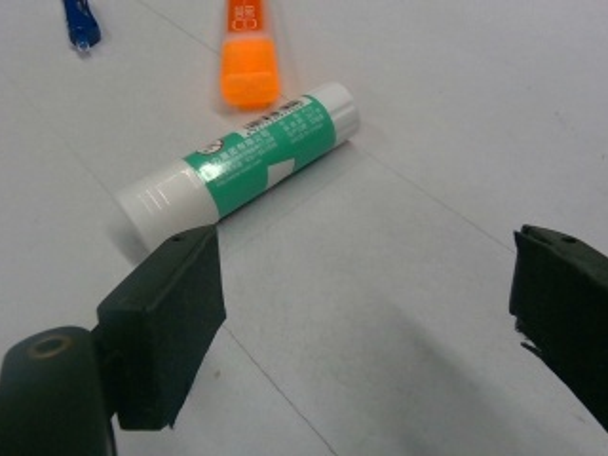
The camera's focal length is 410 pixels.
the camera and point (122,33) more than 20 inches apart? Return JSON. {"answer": false}
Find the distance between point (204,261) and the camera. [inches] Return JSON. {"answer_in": 3.4}
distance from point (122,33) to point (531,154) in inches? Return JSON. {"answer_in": 9.2}
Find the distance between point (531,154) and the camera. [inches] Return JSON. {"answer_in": 6.9}
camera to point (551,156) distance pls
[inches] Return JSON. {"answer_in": 6.9}
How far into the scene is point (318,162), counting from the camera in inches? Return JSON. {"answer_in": 7.0}
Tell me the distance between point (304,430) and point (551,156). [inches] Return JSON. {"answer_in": 6.0}
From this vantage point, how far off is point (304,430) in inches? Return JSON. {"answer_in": 4.6}
